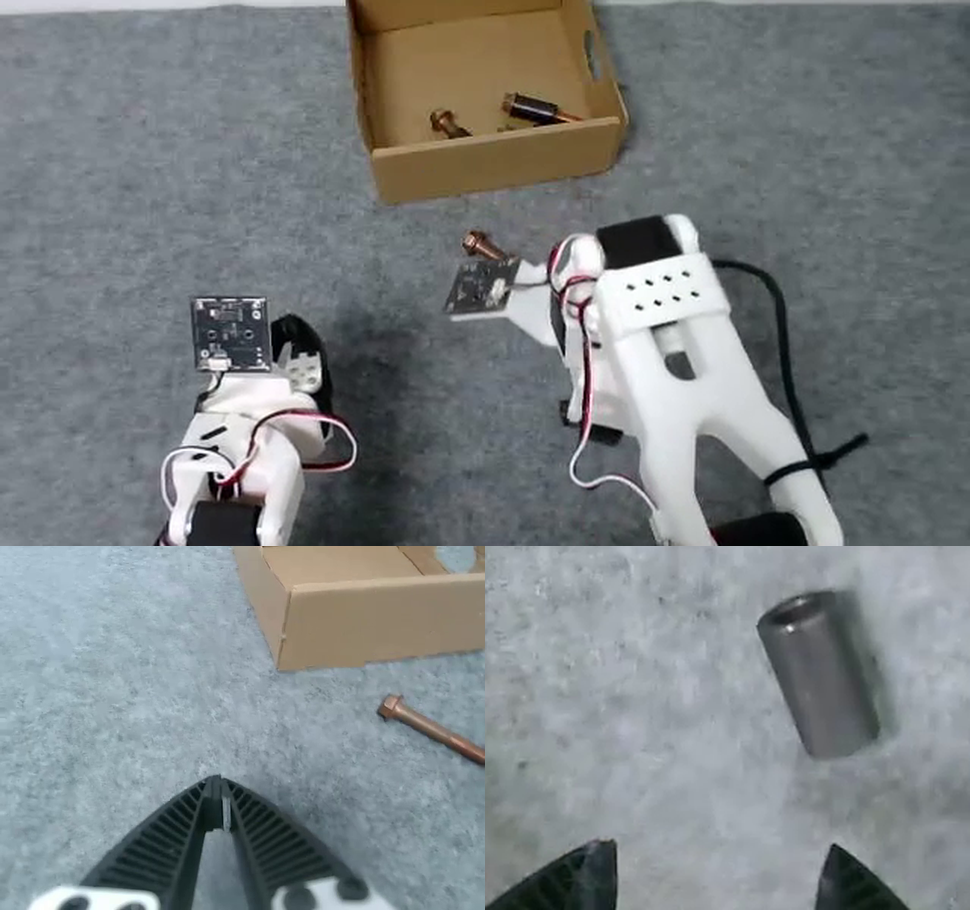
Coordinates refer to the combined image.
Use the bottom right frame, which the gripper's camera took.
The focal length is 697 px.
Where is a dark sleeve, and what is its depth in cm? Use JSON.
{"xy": [823, 673], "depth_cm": 15.3}
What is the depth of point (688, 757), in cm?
18.8
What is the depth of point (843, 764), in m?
0.180
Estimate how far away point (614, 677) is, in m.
0.180
